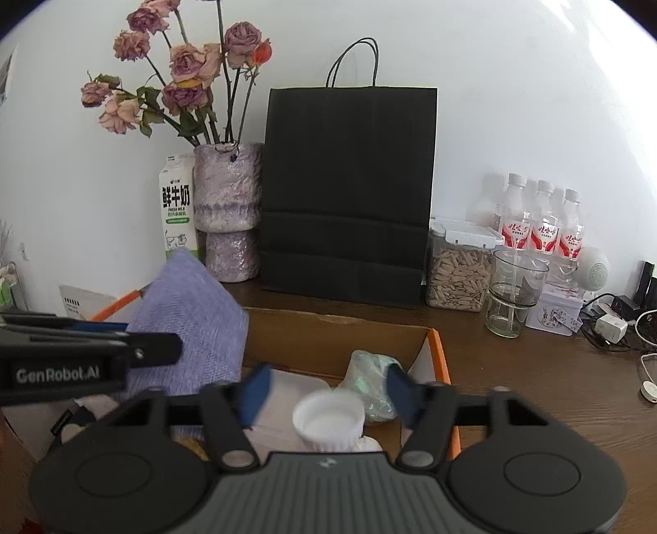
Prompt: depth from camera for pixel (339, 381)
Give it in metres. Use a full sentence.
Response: Pixel (339, 381) is at a depth of 0.301 metres.

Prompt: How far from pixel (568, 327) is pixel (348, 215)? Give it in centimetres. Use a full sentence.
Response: The vector from pixel (348, 215) to pixel (568, 327) has a length of 40.3 centimetres.

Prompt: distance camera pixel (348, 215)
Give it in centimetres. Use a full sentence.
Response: Pixel (348, 215) lies at roughly 43.5 centimetres from the camera.

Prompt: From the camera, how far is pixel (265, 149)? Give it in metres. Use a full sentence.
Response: Measured from the camera, pixel (265, 149) is 0.423 metres away.

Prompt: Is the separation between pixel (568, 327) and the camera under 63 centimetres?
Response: yep

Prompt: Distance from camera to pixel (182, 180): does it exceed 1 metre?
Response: nope

